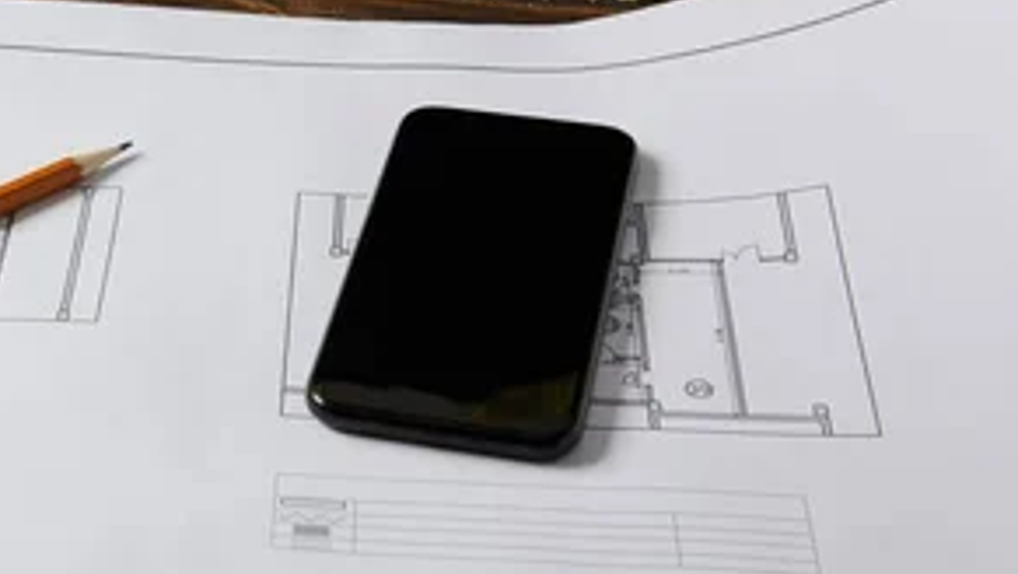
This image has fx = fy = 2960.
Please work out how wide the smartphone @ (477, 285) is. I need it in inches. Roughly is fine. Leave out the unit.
3
